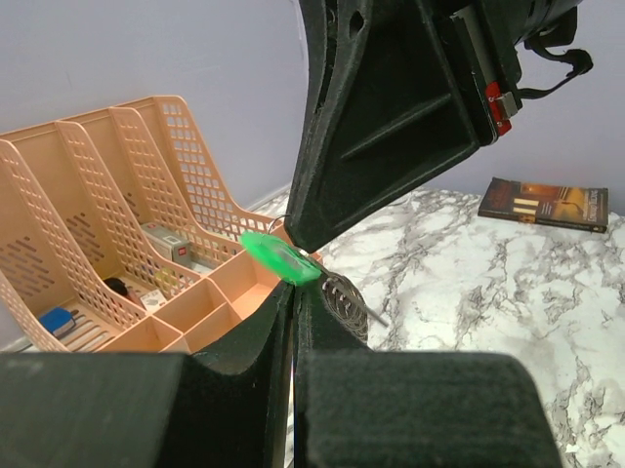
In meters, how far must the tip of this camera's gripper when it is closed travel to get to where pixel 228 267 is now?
0.372

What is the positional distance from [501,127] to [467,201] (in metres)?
0.663

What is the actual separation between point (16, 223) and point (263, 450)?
0.603m

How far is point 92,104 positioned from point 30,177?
18.4 cm

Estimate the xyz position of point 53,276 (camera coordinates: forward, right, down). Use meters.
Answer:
(0.567, -0.393, 0.056)

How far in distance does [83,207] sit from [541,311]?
0.664 m

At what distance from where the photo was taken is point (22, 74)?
50.1cm

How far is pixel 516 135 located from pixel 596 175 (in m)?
0.156

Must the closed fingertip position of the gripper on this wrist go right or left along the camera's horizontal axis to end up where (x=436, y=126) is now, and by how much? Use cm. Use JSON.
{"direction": "right", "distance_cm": 5.5}

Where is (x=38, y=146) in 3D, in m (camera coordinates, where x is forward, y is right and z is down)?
(0.519, -0.381, -0.127)

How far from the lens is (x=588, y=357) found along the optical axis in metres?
0.415

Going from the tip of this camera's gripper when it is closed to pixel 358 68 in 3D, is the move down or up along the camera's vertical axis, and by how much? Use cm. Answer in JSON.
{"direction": "up", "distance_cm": 8.0}

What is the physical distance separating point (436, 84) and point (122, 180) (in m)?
0.602

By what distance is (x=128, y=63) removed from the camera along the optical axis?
0.603 m

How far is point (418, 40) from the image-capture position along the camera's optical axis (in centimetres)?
13.8

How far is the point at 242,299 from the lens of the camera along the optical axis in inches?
20.98

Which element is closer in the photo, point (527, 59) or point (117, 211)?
point (117, 211)

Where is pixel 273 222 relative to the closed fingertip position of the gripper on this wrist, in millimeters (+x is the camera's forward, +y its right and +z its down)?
(440, -57, -44)

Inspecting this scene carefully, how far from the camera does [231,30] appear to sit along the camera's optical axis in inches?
29.33

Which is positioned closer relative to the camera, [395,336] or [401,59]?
[401,59]

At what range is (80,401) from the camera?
0.101ft

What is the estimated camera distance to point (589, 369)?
1.317 ft

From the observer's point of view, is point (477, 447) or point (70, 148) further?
point (70, 148)

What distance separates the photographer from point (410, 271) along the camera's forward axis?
0.587m

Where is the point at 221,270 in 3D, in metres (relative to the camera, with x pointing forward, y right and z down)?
(0.495, -0.123, 0.041)

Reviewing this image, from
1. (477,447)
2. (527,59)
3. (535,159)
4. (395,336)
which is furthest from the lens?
(535,159)

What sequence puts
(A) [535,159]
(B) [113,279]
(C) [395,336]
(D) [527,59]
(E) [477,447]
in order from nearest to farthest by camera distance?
(E) [477,447]
(C) [395,336]
(B) [113,279]
(D) [527,59]
(A) [535,159]
